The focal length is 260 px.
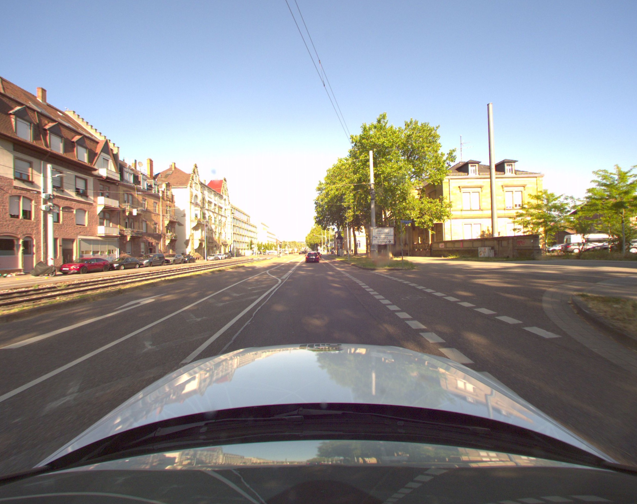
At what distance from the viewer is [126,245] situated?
37.0 meters

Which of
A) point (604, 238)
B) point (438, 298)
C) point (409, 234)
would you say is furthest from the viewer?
point (409, 234)

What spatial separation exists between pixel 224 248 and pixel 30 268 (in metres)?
55.0

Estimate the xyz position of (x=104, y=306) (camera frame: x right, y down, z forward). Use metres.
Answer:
(-5.92, 1.48, 7.17)

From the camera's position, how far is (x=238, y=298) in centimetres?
813

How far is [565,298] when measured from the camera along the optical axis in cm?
631

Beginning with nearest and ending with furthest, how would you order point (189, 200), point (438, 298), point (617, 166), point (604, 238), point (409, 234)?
1. point (438, 298)
2. point (617, 166)
3. point (604, 238)
4. point (409, 234)
5. point (189, 200)

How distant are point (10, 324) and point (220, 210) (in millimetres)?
75238

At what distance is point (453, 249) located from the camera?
26558mm

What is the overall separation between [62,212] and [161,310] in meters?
31.6

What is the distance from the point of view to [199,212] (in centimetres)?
5844

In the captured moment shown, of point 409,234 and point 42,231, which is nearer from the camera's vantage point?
point 42,231

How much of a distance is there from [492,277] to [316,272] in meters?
10.1

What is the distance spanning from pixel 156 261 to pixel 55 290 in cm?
2549

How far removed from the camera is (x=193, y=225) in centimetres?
5588

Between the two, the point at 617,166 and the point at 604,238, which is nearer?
the point at 617,166

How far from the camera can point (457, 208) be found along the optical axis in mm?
31162

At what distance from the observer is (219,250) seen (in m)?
74.2

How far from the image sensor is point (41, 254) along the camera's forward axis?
81.8 ft

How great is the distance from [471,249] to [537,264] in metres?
10.2

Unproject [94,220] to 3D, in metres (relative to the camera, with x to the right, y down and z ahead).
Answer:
(-27.15, -3.81, 31.13)

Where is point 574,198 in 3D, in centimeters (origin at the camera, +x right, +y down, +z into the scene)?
(2174, -453, 2208)
